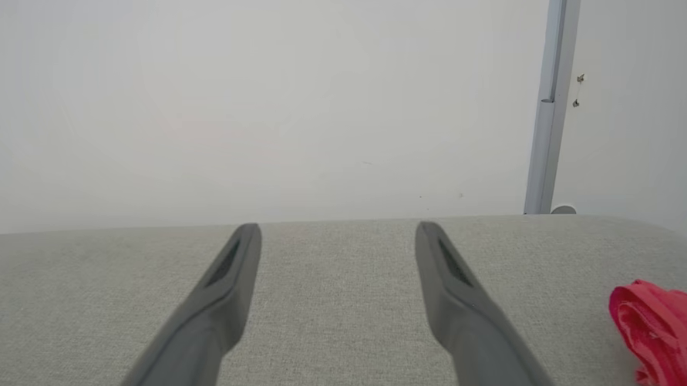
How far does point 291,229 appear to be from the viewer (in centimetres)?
46.8

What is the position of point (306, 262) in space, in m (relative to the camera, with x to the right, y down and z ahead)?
(-0.038, 0.071, 0.389)

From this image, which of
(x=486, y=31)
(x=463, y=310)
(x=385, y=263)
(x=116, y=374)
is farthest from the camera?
(x=486, y=31)

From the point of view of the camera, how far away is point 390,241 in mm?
419

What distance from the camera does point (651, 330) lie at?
233mm

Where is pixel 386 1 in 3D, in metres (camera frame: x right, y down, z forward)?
(0.060, -0.268, 0.532)

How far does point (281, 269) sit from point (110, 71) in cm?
43.7

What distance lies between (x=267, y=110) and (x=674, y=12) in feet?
2.01

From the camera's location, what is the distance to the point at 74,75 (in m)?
0.57

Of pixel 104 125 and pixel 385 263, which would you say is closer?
pixel 385 263

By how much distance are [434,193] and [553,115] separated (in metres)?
0.22

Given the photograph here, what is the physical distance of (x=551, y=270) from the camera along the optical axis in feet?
1.14

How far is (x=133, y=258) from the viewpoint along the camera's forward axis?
1.432ft

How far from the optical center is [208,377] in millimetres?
70

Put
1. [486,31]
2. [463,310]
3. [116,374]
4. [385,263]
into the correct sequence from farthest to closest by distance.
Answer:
1. [486,31]
2. [385,263]
3. [116,374]
4. [463,310]

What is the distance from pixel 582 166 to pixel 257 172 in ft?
1.79

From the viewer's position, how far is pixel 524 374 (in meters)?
0.07

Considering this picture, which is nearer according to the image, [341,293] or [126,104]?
[341,293]

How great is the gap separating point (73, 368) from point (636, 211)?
2.717ft

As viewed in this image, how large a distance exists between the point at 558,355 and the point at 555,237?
17.8 centimetres

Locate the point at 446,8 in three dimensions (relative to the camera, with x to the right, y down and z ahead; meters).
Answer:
(0.144, -0.258, 0.535)

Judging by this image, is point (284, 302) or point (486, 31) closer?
point (284, 302)

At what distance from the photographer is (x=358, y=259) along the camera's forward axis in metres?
0.39
